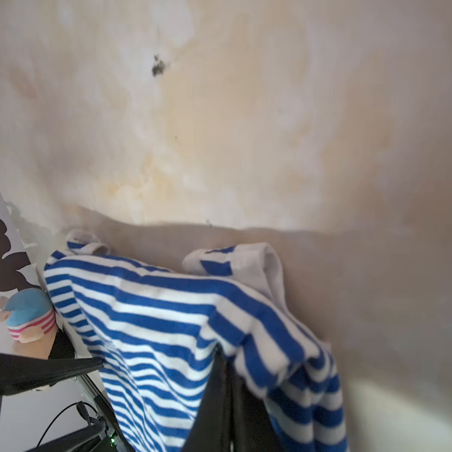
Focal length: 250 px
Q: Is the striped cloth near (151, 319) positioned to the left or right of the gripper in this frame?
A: left
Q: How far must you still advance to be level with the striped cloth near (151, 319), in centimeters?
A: roughly 2.2 centimeters
